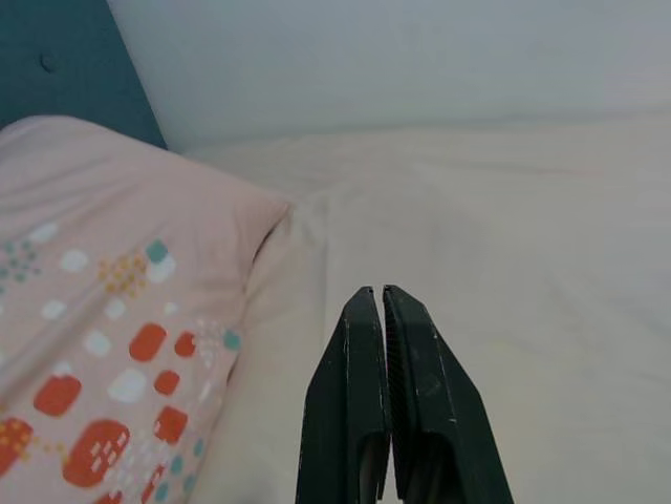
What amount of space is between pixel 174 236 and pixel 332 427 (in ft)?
1.411

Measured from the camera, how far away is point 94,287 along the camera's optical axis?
0.379 meters

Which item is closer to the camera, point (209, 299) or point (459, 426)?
point (459, 426)

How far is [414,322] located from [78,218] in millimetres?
427

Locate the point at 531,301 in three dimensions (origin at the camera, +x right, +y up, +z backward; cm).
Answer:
(22.0, -6.1, -48.1)

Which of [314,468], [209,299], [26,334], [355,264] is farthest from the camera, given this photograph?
[355,264]

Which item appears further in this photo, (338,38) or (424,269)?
(338,38)

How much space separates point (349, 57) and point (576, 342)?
2.076ft

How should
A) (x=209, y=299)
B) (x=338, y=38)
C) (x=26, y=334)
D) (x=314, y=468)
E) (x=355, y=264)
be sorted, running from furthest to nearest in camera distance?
1. (x=338, y=38)
2. (x=355, y=264)
3. (x=209, y=299)
4. (x=26, y=334)
5. (x=314, y=468)

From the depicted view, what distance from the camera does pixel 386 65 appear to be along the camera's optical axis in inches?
31.96

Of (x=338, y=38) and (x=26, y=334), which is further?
(x=338, y=38)

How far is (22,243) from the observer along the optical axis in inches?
14.71

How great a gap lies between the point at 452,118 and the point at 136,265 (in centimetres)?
67.6

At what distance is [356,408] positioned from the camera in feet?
0.228

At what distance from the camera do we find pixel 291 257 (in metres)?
0.605

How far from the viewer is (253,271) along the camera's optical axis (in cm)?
59.4

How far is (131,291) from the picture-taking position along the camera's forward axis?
15.56 inches

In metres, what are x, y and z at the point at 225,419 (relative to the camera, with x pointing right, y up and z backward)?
(-0.110, -0.170, -0.419)

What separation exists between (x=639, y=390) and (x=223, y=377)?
392 millimetres

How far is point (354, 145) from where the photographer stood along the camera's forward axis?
0.823 metres

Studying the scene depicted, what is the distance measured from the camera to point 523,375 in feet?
1.357

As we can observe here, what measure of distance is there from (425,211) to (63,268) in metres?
0.463

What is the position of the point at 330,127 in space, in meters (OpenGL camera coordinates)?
(-0.013, 0.248, -0.878)
